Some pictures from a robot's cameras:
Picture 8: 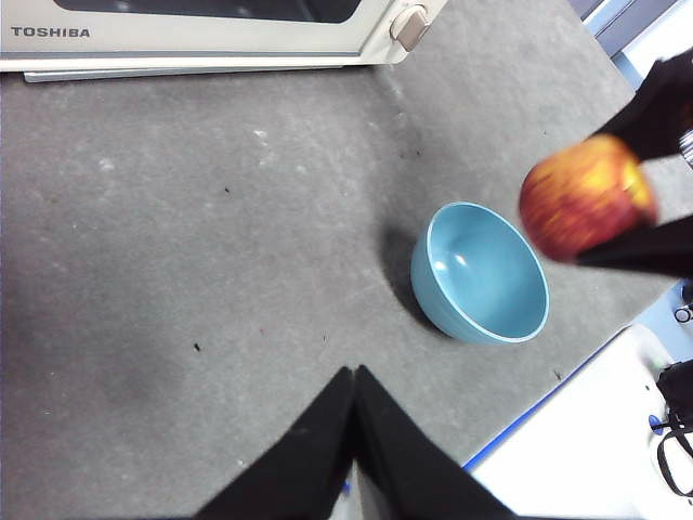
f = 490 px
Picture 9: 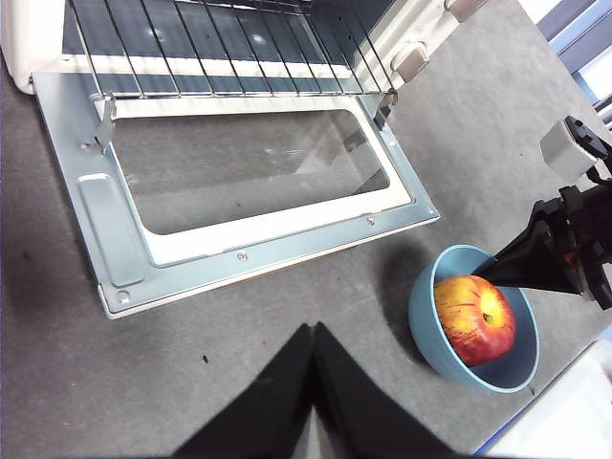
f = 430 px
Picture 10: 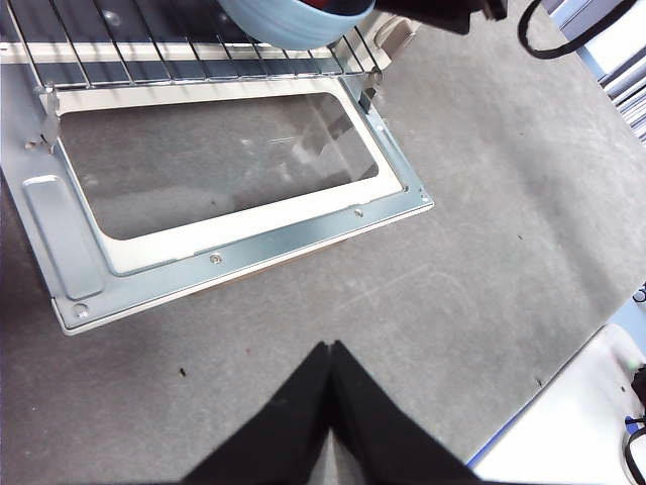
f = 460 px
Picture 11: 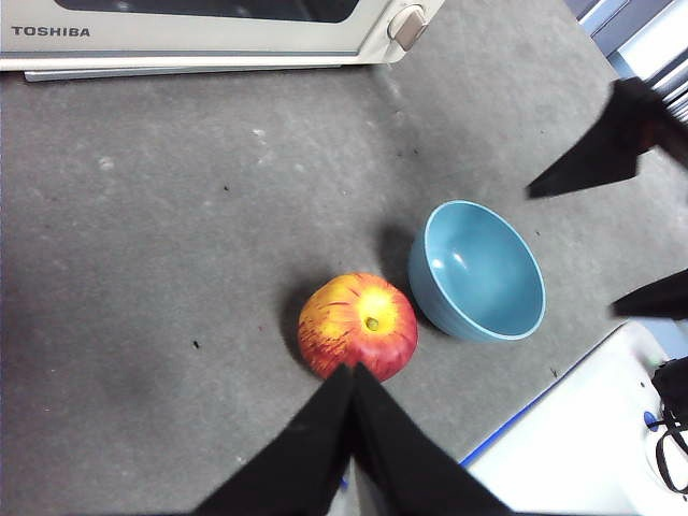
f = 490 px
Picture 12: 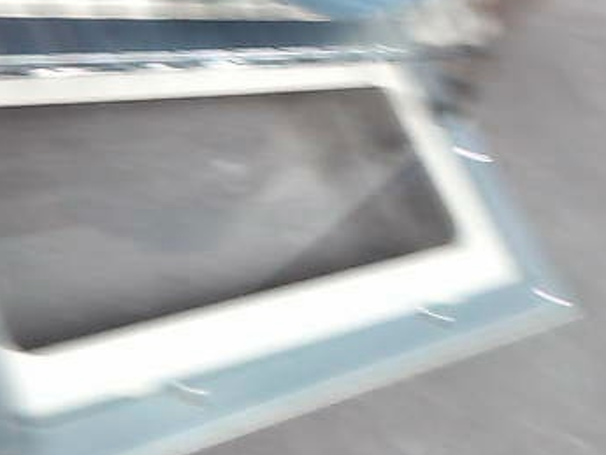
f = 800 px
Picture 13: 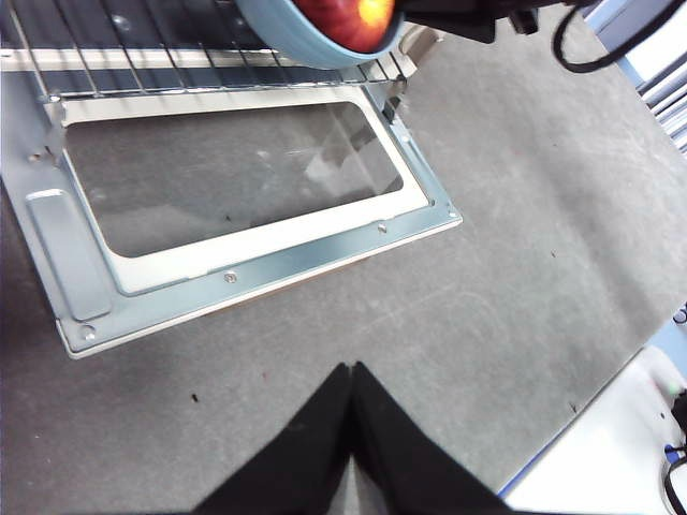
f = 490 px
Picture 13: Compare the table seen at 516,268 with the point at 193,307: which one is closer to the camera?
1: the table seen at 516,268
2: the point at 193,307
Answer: 2
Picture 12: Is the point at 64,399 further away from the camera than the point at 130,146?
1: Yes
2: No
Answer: 2
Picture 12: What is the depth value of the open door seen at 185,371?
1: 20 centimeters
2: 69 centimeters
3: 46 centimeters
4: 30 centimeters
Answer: 4
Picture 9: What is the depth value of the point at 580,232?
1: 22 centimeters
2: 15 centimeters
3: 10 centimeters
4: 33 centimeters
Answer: 4
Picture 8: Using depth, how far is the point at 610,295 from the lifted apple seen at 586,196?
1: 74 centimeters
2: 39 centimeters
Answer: 2
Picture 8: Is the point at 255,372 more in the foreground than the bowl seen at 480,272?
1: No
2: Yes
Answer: 2
